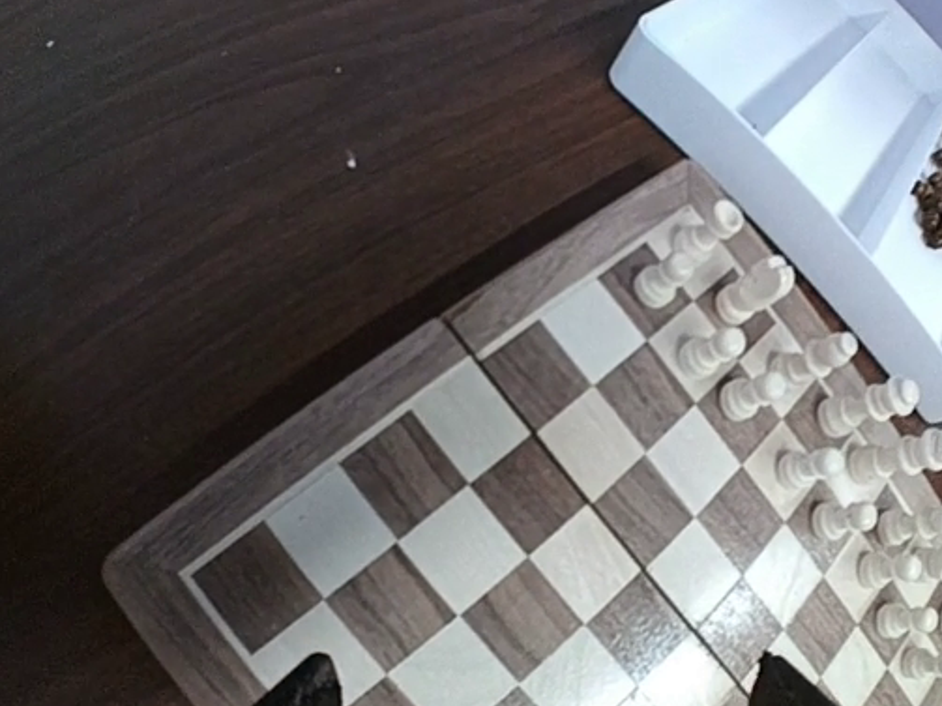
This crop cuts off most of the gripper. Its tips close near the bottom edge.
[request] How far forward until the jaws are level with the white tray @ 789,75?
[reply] 33.5 cm.
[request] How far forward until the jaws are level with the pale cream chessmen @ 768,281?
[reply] 15.3 cm.
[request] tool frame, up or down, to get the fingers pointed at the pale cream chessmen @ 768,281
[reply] You'd move up.
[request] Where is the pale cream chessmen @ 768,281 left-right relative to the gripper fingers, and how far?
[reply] 8.2 cm to the right or so.
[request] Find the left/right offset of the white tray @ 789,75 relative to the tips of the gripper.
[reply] Looks like 15.4 cm to the right.
